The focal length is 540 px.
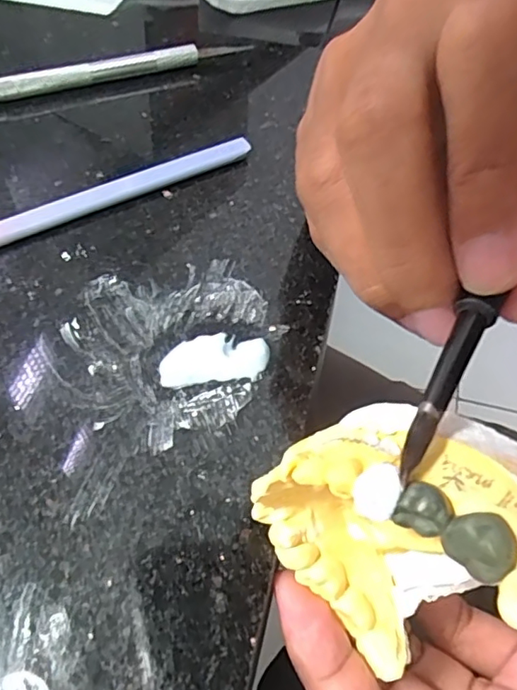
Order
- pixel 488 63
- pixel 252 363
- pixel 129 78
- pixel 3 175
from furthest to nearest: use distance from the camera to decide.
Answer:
pixel 129 78, pixel 3 175, pixel 252 363, pixel 488 63

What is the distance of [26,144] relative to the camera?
218 mm

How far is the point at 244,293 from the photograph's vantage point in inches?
7.01

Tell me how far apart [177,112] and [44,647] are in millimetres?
204

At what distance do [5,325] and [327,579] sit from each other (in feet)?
0.395

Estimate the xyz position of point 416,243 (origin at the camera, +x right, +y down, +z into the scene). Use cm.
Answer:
(3.2, -2.0, 11.3)

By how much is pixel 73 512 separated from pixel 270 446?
5.5cm

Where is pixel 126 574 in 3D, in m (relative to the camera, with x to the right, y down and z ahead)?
(-0.032, 0.056, 0.125)

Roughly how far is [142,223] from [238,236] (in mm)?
35

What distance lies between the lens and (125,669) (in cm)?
11.3

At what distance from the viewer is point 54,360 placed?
0.159 meters

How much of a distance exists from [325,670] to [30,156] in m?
0.203

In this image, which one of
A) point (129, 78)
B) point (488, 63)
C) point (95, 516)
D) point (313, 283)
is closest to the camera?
point (488, 63)

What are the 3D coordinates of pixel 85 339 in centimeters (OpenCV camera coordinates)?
(-5.3, -0.1, 16.4)

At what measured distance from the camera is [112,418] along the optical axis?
0.489 ft

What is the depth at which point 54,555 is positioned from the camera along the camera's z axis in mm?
126

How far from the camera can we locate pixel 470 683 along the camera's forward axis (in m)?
0.144

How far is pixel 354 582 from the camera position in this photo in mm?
129

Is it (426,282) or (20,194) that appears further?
(20,194)

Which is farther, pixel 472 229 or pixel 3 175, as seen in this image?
pixel 3 175

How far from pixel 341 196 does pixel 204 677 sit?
0.112m

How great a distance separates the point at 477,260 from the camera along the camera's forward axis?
0.110m

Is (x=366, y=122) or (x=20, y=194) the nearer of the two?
(x=366, y=122)
